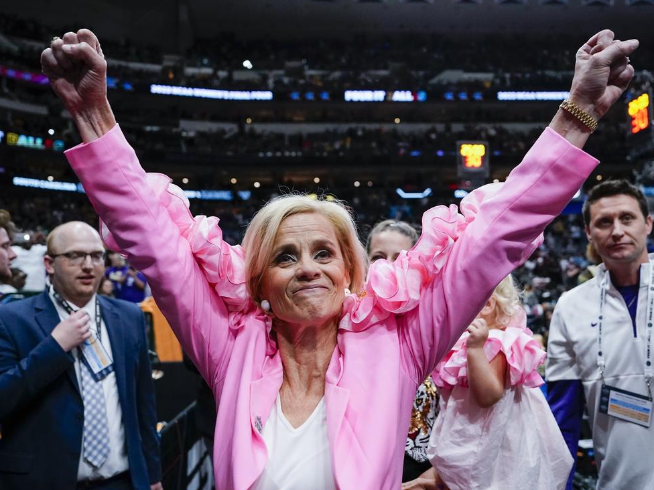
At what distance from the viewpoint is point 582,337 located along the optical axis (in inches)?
92.7

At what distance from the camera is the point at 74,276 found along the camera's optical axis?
2.67m

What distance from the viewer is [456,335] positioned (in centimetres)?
138

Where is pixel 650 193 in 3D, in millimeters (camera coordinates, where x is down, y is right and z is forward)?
(-1612, 10064, 17883)

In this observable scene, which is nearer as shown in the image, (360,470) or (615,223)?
(360,470)

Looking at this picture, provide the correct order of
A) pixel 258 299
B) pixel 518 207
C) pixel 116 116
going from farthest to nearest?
pixel 116 116, pixel 258 299, pixel 518 207

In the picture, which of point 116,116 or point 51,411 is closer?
point 51,411

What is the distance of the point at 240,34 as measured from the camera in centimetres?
2998

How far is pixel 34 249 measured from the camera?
637 cm

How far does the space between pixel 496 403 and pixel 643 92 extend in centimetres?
851

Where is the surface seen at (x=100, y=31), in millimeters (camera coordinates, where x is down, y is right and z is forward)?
(-10142, -10747, 27412)

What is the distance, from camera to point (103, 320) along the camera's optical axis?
9.15ft

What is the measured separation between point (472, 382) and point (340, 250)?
0.66m

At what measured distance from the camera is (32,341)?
250cm

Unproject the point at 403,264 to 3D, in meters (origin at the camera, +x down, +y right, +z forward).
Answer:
(0.05, 0.19, 1.42)

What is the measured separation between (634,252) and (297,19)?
28616mm

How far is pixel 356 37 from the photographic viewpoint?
30.1 metres

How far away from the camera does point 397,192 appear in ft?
86.8

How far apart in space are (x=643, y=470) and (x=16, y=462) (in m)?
2.45

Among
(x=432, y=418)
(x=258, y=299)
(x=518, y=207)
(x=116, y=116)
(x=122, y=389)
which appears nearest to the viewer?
(x=518, y=207)

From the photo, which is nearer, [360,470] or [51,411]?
[360,470]

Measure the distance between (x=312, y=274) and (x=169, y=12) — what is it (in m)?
30.5

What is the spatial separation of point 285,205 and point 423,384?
1.05 metres
